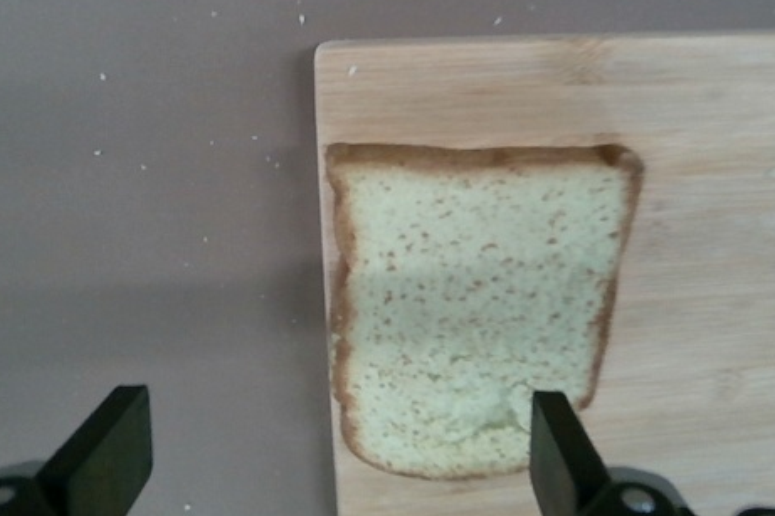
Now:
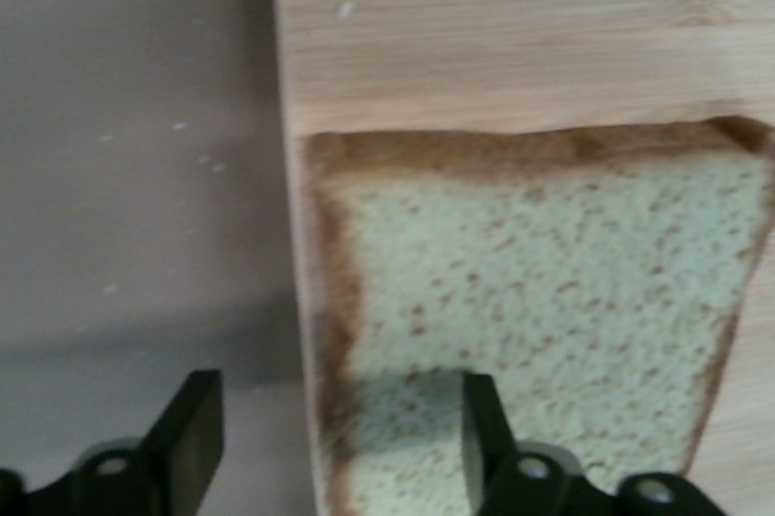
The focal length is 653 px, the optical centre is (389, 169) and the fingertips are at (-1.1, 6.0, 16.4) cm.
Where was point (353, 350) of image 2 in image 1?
[350, 276]
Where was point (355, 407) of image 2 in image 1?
[351, 316]
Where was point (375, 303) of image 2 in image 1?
[364, 246]
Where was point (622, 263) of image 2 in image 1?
[526, 234]
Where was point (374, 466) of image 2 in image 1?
[363, 362]
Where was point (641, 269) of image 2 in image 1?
[540, 239]
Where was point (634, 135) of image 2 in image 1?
[533, 151]
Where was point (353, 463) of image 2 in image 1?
[350, 357]
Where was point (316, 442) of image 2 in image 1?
[330, 347]
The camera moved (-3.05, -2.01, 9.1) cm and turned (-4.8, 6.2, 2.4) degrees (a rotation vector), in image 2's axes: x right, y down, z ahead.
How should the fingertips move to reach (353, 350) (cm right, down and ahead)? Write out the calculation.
In image 1: (350, 276)
Lens distortion: small
Without the rotation = (350, 276) rotated by (4.8, -6.2, -2.4) degrees = (283, 224)
Disparity in y = 224 - 350 = -126 px
Pixels from centre = 224 - 169 = 55 px
Depth = (focal length × move down - pixels from centre × move ahead) / disparity = (653 × (-2.01) - 55 × 9.1) / (-126) = (-1312.53 - 500.5) / (-126) = -1813.03 / (-126) = 14.4 cm
Right of the camera = (x - centre x) × depth / focal length = (353 - 389) × 14.4 / 653 = -0.8 cm
Down from the camera = (y - centre y) × depth / focal length = (350 - 169) × 14.4 / 653 = 4.0 cm
Offset = (right, down, depth) - fingertips = (-0.8, 4.0, 14.4) - (-1.1, 6.0, 16.4) = (0.3, -2.0, -2.0) cm
Would closing now pinch that exact spot? no
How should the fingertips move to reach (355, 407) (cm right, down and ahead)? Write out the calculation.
In image 1: (351, 316)
Lens distortion: small
Without the rotation = (351, 316) rotated by (4.8, -6.2, -2.4) degrees = (286, 264)
Disparity in y = 264 - 407 = -143 px
Pixels from centre = 264 - 169 = 95 px
Depth = (focal length × move down - pixels from centre × move ahead) / disparity = (653 × (-2.01) - 95 × 9.1) / (-143) = (-1312.53 - 864.5) / (-143) = -2177.03 / (-143) = 15.2 cm
Right of the camera = (x - centre x) × depth / focal length = (355 - 389) × 15.2 / 653 = -0.8 cm
Down from the camera = (y - centre y) × depth / focal length = (407 - 169) × 15.2 / 653 = 5.5 cm
Offset = (right, down, depth) - fingertips = (-0.8, 5.5, 15.2) - (-1.1, 6.0, 16.4) = (0.3, -0.5, -1.2) cm
Would closing now pinch that exact spot? yes
